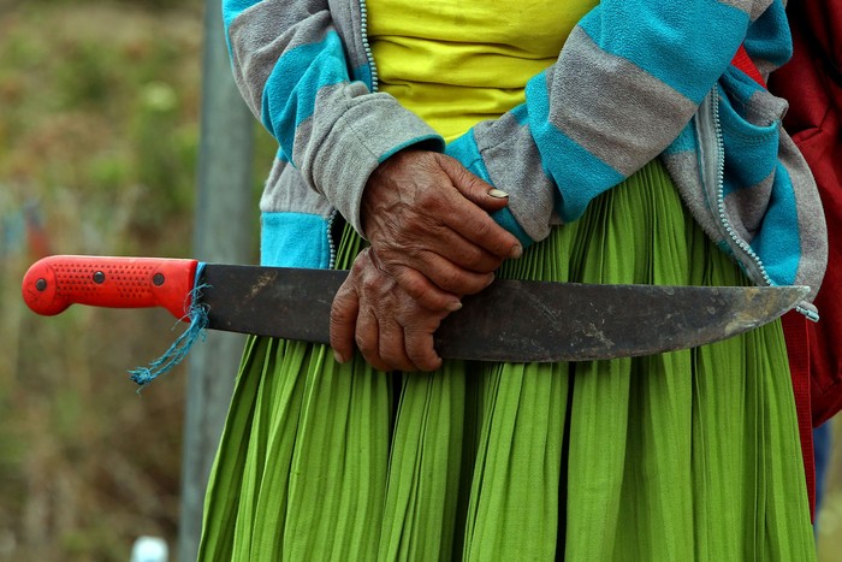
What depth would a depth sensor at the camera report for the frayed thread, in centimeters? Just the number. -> 133
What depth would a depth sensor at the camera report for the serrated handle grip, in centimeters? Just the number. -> 135
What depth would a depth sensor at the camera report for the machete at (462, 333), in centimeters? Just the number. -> 123
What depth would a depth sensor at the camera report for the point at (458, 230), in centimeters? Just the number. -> 119
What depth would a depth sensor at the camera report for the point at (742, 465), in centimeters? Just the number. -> 124
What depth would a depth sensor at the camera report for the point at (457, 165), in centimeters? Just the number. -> 121
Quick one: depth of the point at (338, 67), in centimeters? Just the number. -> 127
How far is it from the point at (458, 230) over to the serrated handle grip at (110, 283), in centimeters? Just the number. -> 32
